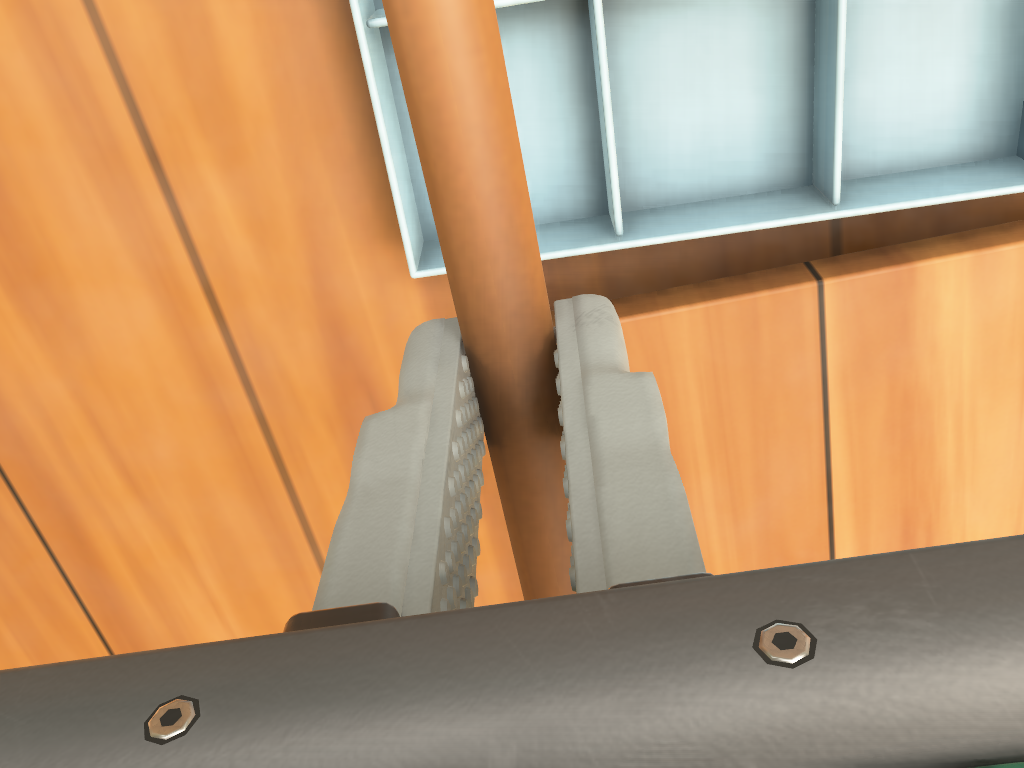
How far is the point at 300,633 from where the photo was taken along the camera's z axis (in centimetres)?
8.1

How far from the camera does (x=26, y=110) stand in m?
0.34

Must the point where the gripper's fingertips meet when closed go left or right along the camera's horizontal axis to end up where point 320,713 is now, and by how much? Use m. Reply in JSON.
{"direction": "left", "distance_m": 0.017}

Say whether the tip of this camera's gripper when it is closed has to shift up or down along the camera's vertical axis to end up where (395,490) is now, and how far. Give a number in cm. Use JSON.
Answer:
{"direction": "down", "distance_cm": 1.9}

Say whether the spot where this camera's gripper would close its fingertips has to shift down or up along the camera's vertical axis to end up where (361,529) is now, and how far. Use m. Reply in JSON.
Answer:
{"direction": "down", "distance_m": 0.024}

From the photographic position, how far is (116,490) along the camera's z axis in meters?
0.43

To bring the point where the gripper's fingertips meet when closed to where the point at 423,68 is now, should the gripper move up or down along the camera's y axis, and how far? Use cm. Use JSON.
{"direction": "up", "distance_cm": 3.9}

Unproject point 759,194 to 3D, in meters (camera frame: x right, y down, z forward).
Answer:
(0.097, -0.075, 0.352)

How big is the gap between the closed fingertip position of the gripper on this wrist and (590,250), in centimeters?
17.5

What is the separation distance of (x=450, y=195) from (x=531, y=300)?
0.070ft

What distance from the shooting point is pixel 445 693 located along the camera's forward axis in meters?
0.07

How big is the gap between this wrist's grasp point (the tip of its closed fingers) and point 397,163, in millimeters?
181

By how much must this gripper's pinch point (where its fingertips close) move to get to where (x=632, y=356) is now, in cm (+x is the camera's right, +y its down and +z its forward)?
(4.5, -0.5, 17.8)

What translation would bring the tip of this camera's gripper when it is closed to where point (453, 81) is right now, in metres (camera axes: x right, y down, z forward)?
(-0.009, -0.037, -0.039)

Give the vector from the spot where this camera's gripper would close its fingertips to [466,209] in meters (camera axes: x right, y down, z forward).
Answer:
(-0.008, -0.021, -0.030)

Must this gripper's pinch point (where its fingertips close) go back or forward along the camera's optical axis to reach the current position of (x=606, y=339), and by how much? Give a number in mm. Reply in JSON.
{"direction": "back", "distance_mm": 22}

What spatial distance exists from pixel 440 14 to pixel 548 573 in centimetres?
9.9

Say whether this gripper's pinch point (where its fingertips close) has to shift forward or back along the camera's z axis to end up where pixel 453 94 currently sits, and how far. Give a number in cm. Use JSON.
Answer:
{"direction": "back", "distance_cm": 3.9}

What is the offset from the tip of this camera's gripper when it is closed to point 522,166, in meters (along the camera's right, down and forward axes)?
(0.000, -0.028, -0.028)
